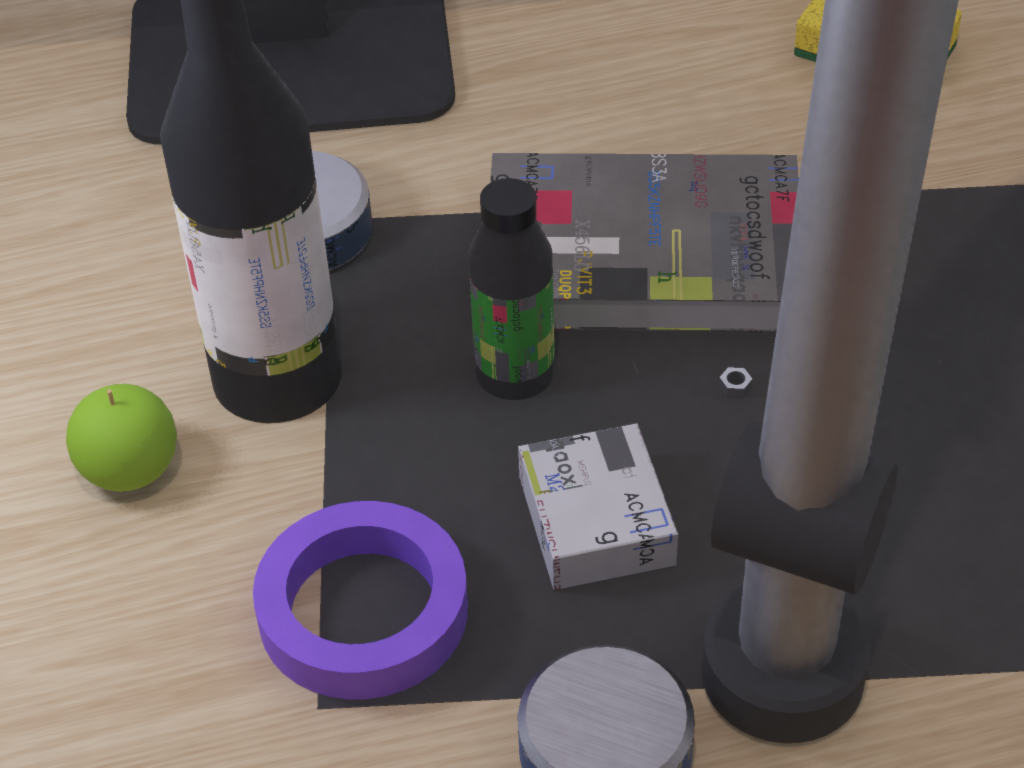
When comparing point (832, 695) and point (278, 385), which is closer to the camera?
point (832, 695)

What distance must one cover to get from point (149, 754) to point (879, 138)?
482 millimetres

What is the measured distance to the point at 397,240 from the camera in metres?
1.201

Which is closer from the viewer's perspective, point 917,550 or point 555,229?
point 917,550

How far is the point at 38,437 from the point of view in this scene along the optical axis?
1.098 metres

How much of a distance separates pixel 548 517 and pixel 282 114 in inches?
9.84

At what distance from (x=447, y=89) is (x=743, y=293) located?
0.281 meters

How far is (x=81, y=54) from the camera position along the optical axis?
1340 mm

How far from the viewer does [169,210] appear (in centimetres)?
122.6

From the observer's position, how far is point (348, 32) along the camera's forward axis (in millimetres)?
1332

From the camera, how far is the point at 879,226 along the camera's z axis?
0.741 meters

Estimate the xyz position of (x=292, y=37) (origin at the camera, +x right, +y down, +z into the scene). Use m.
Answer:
(-0.152, -0.239, 1.326)

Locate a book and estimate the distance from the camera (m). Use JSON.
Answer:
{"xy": [663, 237], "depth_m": 1.157}

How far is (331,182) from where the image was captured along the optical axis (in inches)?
46.71

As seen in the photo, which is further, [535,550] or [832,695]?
[535,550]

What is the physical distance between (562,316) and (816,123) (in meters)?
0.422

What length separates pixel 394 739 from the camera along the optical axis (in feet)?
3.130

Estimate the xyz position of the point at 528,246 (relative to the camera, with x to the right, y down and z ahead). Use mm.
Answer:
(9, -74, 1031)
